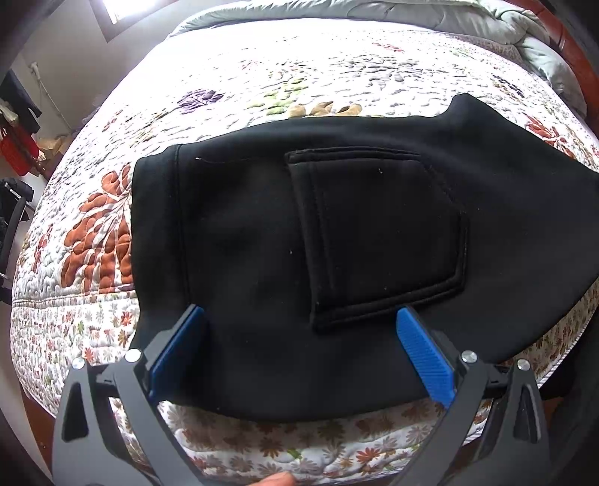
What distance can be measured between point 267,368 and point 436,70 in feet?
1.440

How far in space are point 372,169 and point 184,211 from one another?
0.357 feet

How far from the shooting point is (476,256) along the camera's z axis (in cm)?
11.1

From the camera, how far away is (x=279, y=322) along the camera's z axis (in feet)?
0.326

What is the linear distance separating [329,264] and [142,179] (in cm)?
12.4

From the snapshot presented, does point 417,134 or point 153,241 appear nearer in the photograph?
point 153,241

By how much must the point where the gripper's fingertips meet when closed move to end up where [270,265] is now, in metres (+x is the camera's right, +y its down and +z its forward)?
(-0.014, -0.026, -0.026)

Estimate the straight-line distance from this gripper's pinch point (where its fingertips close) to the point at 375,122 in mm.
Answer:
138

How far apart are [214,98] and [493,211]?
1.095 feet

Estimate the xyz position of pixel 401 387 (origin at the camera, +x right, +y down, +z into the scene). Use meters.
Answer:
(0.048, 0.068, 0.087)

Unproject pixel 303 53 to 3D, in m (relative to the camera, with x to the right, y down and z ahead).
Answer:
(0.003, -0.342, 0.302)

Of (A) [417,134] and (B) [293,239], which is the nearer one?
(B) [293,239]

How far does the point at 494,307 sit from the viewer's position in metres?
0.098

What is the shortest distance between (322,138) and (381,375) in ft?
0.442

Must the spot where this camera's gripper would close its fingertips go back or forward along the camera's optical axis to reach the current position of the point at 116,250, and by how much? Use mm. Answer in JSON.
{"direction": "forward", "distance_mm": 22}

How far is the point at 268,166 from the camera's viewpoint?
12.3 cm

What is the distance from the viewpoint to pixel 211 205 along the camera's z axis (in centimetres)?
11.6

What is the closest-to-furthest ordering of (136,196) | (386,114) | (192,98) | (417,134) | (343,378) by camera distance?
(343,378)
(136,196)
(417,134)
(386,114)
(192,98)

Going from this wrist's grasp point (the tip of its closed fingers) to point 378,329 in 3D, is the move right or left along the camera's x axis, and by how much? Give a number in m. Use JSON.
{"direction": "right", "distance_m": 0.037}

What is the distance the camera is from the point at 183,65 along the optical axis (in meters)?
0.409

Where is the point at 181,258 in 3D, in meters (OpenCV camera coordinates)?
(-0.064, 0.007, 0.110)

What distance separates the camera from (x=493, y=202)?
12.5 centimetres

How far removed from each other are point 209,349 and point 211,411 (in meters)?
0.036

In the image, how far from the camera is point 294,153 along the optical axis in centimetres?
12.5

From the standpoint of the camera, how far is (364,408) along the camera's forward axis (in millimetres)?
85

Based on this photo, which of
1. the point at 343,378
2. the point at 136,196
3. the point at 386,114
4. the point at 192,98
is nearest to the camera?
the point at 343,378

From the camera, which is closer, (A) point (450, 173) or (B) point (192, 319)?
(B) point (192, 319)
